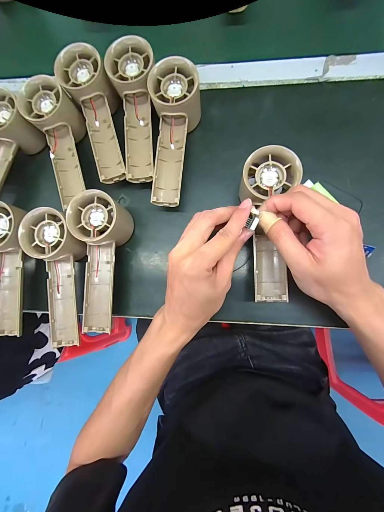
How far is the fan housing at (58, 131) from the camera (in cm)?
27.8
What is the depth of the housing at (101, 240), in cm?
25.6
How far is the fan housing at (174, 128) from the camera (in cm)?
26.0
